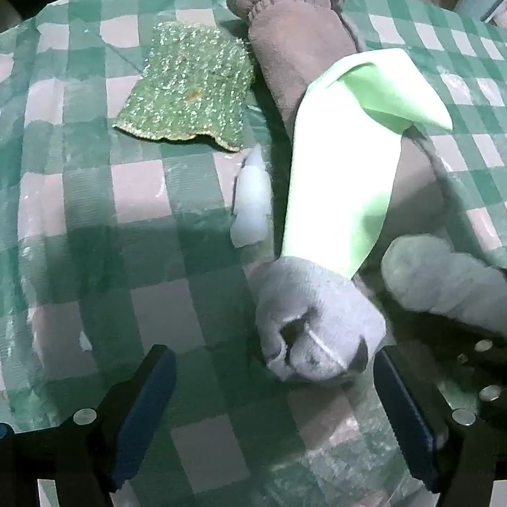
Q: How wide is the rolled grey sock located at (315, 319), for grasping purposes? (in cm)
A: ~5.4 cm
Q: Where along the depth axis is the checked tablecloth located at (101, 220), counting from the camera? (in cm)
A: ~15.3 cm
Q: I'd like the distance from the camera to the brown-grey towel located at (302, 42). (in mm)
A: ~161 mm
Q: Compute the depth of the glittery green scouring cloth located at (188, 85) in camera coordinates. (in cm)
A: ~17.5 cm
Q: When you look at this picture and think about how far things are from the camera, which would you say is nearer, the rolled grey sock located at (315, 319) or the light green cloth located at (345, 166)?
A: the rolled grey sock
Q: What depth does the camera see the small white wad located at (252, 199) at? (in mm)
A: ~172 mm
